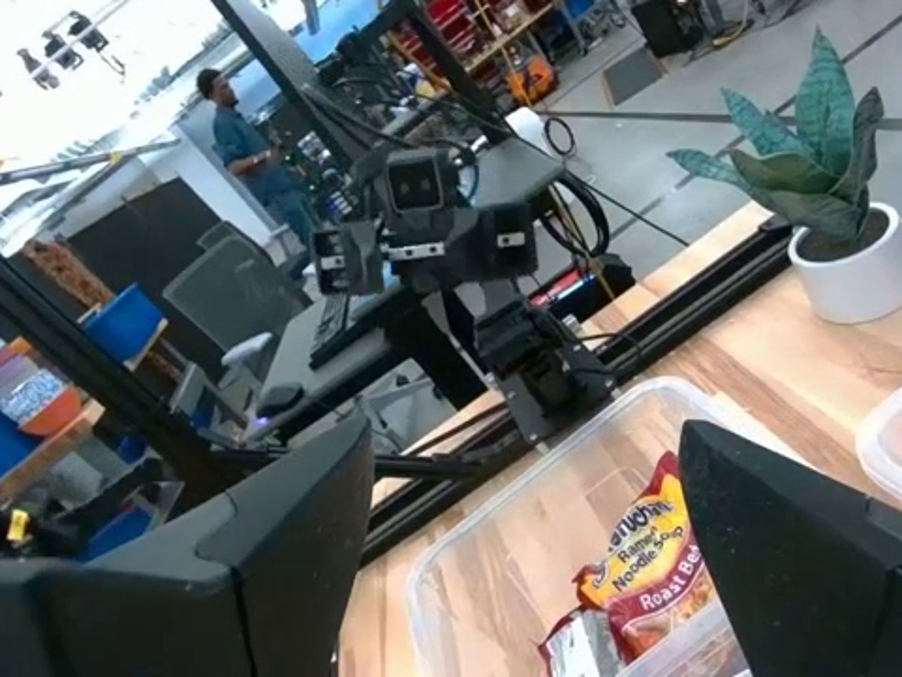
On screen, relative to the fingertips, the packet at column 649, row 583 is lower.
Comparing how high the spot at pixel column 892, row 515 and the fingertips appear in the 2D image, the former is lower.
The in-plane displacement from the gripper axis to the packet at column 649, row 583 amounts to 10.5 centimetres to the right and 23.7 centimetres down.
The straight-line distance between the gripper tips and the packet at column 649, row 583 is 34.4 centimetres.
